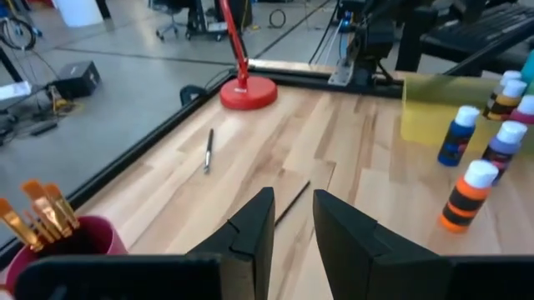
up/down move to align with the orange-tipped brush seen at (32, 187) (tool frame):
Down: 5 cm.
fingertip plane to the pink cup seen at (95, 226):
11 cm.
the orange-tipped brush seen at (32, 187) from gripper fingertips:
23 cm.
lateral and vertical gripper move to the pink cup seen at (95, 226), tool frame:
Left: 17 cm and down: 9 cm.
